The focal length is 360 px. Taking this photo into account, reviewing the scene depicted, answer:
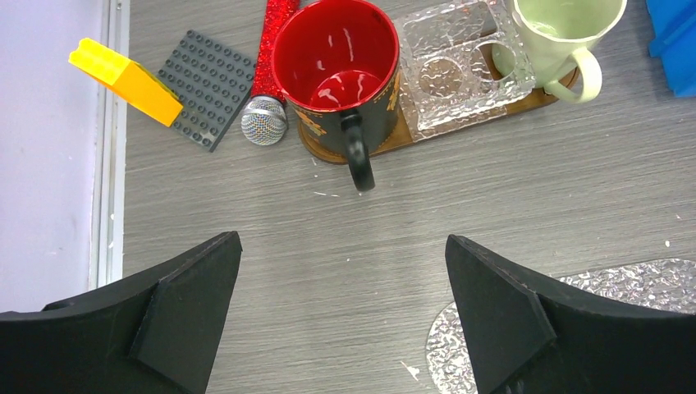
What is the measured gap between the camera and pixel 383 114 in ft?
1.011

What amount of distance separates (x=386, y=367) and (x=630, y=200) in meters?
0.298

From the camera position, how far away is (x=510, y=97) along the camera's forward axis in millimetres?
304

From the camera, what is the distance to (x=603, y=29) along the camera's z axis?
0.934 ft

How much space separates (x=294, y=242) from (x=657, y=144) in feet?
1.300

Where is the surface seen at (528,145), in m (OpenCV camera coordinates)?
(0.196, -0.056, 0.381)

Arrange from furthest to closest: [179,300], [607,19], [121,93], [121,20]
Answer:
[121,20]
[121,93]
[607,19]
[179,300]

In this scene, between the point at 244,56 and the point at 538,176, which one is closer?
the point at 538,176

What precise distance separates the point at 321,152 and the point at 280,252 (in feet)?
0.392

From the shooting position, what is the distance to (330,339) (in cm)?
36.6

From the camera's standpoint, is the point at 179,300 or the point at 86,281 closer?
the point at 179,300

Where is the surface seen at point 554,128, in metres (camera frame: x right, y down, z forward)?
(0.224, -0.075, 0.382)

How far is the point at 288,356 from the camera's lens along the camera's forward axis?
368 mm

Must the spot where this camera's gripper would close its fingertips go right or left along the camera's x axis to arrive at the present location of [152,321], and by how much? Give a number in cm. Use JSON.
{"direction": "left", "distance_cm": 4.3}

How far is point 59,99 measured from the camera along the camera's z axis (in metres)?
0.464

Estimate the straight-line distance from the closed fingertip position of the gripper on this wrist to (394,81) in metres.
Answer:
0.181

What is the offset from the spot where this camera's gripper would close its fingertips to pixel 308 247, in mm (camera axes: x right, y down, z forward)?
(-40, 36, 241)

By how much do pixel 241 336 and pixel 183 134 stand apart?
0.250 m

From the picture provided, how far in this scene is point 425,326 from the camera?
0.356 meters

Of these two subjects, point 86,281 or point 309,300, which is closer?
point 309,300

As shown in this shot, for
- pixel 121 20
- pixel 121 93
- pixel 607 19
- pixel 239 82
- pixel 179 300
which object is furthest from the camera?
pixel 121 20

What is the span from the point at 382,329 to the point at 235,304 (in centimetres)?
16.1

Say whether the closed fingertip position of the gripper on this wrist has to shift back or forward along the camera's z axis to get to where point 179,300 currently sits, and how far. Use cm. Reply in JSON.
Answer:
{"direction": "back", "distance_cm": 5.3}

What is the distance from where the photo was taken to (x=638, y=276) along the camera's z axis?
0.339m

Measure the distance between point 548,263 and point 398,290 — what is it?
152mm

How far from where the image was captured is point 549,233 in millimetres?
359

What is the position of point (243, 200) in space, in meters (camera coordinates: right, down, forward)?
(-0.122, 0.003, 0.413)
